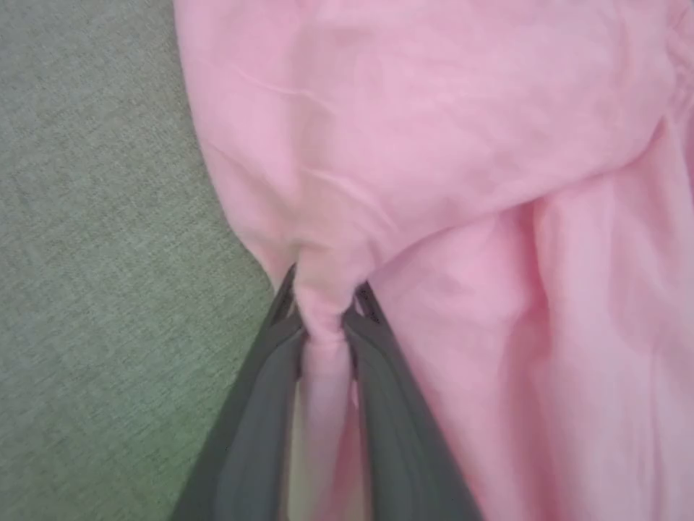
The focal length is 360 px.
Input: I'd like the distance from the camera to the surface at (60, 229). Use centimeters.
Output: 9.7
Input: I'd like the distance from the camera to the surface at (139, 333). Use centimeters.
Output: 9.5
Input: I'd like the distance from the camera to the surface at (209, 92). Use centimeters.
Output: 10.3
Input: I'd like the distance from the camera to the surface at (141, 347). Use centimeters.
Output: 9.5
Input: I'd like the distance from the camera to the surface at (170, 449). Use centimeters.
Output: 9.2
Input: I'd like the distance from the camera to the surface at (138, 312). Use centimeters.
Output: 9.6
